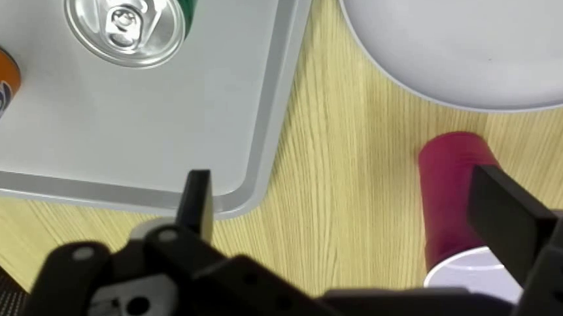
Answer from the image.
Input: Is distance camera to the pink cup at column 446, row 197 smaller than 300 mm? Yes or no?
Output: No
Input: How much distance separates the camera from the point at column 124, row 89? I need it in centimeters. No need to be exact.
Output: About 36 cm
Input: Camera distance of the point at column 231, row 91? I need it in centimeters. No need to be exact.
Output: About 36 cm
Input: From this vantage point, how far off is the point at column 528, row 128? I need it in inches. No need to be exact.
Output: About 16 in
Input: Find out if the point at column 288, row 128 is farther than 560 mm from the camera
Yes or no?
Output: No
